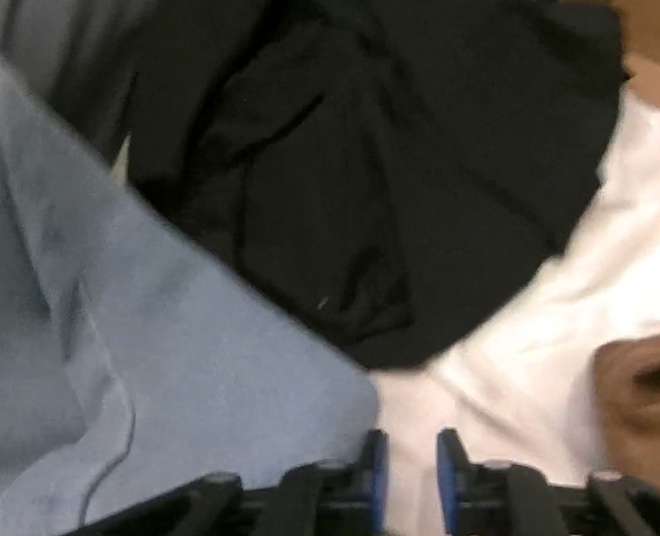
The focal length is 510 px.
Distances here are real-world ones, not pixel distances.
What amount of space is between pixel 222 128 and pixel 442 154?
0.105 metres

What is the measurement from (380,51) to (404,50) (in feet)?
0.037

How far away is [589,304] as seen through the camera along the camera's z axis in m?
0.186

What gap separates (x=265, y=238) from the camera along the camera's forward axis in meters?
0.218

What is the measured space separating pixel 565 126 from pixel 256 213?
145 millimetres

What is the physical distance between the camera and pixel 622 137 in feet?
0.756

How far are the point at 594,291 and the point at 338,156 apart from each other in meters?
0.122

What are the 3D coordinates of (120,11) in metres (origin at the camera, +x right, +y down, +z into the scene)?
(-0.113, -0.134, 0.228)

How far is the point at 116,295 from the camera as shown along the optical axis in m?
0.194

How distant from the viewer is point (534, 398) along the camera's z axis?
6.52 inches

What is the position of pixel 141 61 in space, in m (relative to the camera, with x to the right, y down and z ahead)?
(-0.103, -0.111, 0.246)

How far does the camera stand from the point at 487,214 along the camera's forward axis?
202 millimetres

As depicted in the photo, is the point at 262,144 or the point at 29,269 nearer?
the point at 29,269

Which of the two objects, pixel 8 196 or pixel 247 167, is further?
pixel 247 167

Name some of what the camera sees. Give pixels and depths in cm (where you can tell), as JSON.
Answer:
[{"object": "crumpled black garment", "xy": [373, 150], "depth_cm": 21.3}, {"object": "sheet", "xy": [654, 238], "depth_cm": 20.5}, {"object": "light blue garment", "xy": [38, 320]}]

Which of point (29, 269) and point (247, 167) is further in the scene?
point (247, 167)

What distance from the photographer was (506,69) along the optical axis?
21.1 cm

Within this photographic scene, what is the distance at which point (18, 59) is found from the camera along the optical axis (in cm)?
19.2
